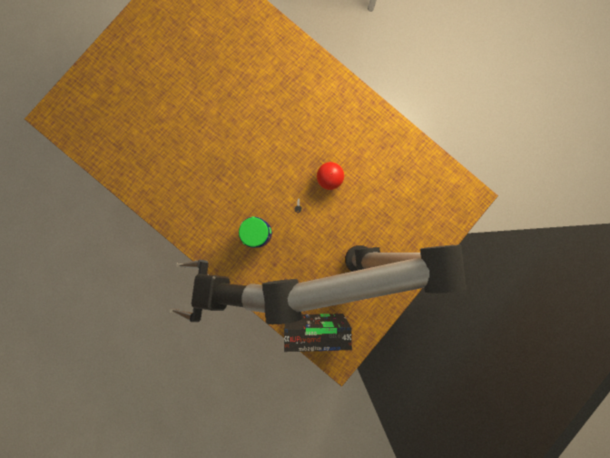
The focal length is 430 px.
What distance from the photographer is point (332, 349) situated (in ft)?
3.441

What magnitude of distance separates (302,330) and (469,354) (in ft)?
1.462

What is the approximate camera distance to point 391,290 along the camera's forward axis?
0.685 m

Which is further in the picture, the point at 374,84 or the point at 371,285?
the point at 374,84

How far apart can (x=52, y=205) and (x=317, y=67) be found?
1391 millimetres

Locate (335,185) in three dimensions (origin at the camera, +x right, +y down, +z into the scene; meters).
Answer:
(0.087, -0.122, 1.222)

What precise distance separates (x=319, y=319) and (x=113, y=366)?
1.223 metres

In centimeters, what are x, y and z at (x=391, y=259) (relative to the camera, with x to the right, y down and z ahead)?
(17.1, 6.0, 85.0)

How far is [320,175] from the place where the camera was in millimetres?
1217

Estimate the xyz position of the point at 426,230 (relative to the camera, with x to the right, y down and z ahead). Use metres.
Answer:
(0.361, 0.004, 1.277)

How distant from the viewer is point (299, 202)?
4.185 feet

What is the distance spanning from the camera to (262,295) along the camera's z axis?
75.6cm

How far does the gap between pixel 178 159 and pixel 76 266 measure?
99.9 cm

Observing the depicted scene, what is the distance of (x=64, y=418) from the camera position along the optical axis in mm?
1928

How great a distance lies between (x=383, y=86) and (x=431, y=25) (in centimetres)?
36.7

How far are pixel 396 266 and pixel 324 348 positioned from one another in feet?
1.444

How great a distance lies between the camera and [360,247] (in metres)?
1.239

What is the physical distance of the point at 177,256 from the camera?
1.955m

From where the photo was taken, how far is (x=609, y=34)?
2.000 m
